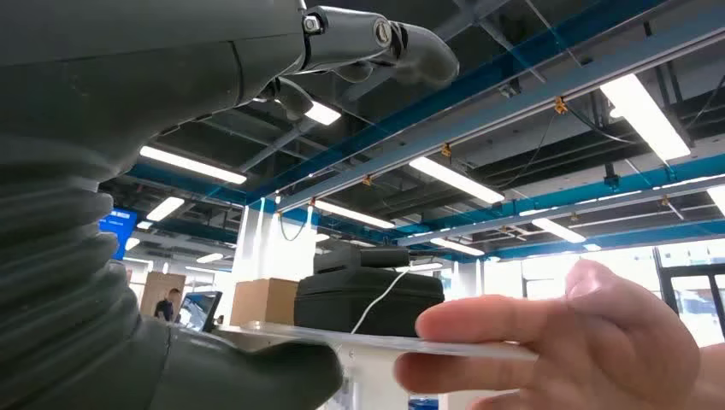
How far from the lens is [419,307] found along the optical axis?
61.7 cm

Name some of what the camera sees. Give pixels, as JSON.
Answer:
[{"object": "ID card", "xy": [385, 344]}]
